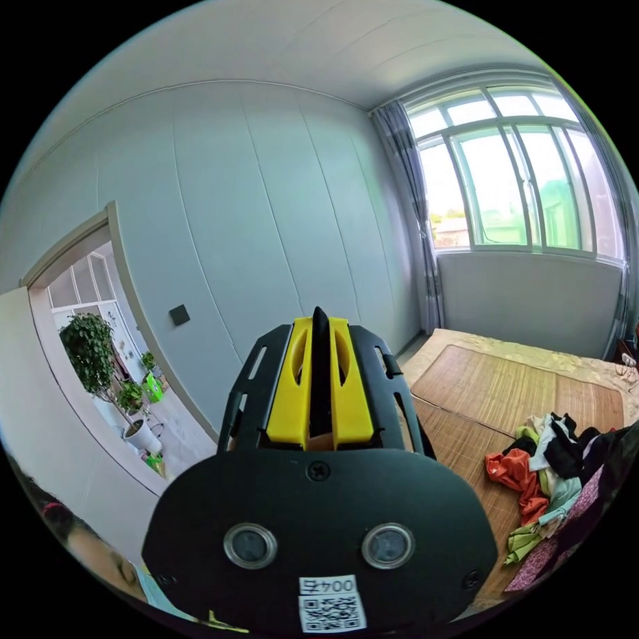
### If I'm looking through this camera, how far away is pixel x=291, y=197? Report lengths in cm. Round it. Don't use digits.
One hundred eighty-six centimetres

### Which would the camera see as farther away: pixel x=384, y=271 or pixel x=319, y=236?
Pixel x=384, y=271

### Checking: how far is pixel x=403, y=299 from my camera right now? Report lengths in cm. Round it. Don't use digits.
Three hundred eleven centimetres

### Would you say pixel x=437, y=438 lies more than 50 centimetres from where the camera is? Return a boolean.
True

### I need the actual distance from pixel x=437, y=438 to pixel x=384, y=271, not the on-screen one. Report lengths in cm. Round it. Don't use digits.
Two hundred thirty-four centimetres

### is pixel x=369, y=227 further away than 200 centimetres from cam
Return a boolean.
True

